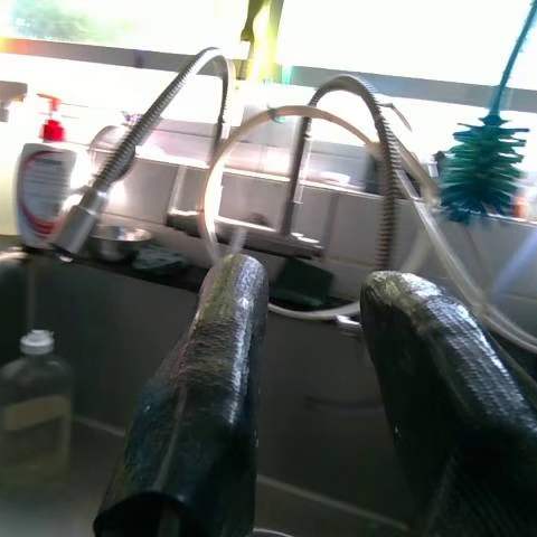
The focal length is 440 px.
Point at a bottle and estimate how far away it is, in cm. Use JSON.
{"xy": [34, 385], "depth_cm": 48.0}
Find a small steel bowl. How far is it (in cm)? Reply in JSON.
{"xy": [111, 243], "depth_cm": 55.0}
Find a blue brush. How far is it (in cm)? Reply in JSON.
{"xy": [479, 176], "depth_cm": 34.1}
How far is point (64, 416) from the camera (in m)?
0.510
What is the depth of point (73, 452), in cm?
55.5
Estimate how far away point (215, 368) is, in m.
0.061
